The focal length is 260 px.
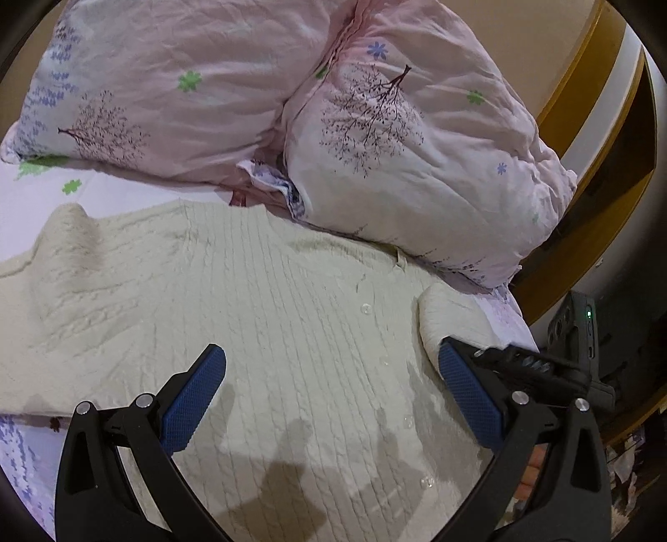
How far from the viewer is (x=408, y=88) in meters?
0.230

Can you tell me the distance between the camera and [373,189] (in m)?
0.276

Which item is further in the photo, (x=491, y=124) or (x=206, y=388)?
(x=491, y=124)

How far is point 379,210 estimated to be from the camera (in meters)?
0.295

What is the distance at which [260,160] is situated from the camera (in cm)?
29.1

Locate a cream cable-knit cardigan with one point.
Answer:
(267, 316)

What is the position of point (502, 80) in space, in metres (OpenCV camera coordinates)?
(0.221, -0.248, 0.209)

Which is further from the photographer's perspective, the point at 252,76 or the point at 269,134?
the point at 269,134

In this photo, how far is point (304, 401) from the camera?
154 millimetres

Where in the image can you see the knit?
[450, 316]

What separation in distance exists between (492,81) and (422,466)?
0.414 metres

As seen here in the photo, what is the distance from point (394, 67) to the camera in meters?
0.211

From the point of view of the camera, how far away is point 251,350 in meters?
0.162

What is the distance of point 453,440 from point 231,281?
0.245 meters

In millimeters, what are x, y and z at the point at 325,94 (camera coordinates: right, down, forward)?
(-8, -196, 237)

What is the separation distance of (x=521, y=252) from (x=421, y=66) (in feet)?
1.198

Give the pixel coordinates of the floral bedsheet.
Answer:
(25,450)

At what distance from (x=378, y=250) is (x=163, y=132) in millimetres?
292

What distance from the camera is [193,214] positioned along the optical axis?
216 millimetres

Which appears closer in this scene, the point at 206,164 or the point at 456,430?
the point at 456,430
